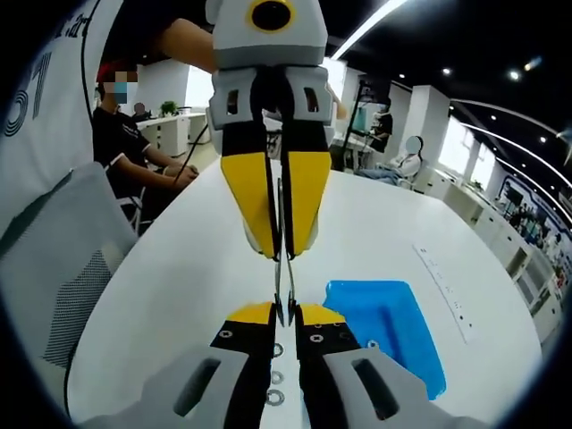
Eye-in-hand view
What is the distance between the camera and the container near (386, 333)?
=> 19.1 cm
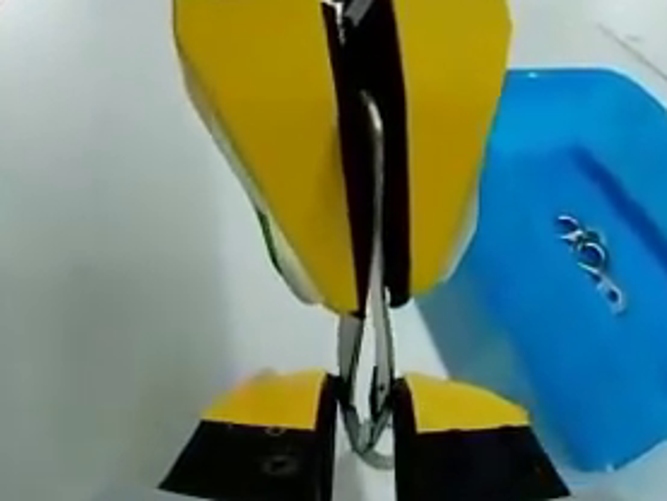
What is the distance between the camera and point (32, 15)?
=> 34.1 cm
